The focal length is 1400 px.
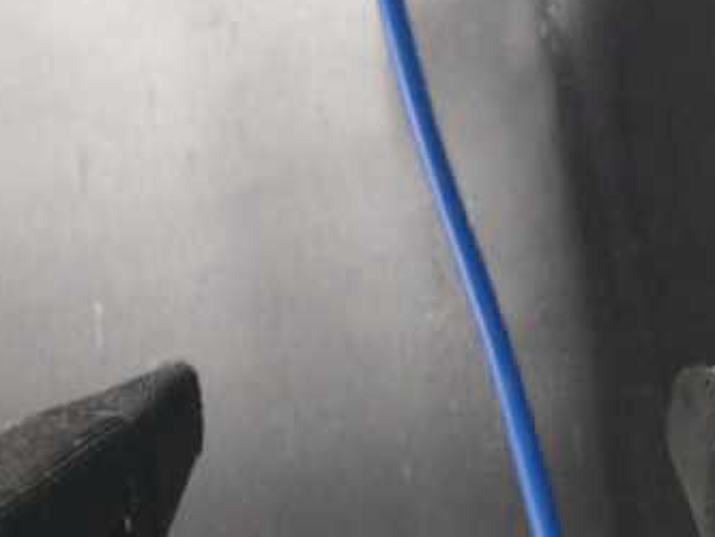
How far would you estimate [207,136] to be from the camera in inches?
10.95

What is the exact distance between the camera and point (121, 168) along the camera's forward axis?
28.2cm

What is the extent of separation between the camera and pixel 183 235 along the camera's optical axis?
0.27m

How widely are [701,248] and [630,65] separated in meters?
0.04

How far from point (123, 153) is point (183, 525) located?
0.08 metres

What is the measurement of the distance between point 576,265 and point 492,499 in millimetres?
44

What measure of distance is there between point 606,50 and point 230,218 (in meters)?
0.08

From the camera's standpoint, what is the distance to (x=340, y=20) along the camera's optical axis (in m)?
0.28

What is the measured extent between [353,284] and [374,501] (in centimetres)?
4.1

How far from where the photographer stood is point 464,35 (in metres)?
0.27

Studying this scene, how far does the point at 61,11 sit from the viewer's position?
0.30 meters

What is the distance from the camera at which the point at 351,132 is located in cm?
26.8

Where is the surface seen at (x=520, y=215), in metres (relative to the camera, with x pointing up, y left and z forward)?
(0.009, -0.029, 0.251)

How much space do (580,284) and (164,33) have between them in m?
0.10

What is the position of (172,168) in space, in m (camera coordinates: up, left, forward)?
(0.020, 0.036, 0.278)

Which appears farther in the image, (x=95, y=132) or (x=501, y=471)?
(x=95, y=132)

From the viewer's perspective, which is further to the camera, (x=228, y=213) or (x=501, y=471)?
(x=228, y=213)

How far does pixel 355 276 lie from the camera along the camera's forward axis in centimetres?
25.7

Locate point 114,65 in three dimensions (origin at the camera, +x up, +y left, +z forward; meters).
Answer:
(0.041, 0.049, 0.291)

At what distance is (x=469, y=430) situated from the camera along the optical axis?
24.0cm

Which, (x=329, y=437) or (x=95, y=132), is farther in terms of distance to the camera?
(x=95, y=132)
